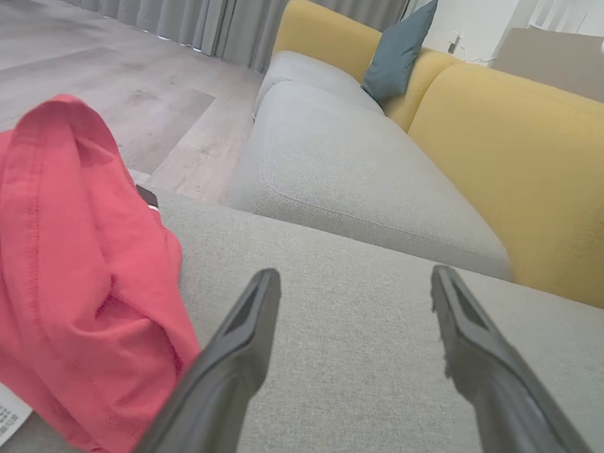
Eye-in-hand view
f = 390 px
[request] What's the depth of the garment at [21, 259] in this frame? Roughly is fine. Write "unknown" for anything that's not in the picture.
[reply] Along the camera's viewing axis, the garment at [21, 259] is 201 millimetres out.
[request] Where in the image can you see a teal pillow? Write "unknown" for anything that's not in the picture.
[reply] [402, 54]
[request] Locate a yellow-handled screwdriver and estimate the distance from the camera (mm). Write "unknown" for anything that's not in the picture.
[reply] unknown
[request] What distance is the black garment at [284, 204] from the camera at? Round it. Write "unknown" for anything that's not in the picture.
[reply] unknown
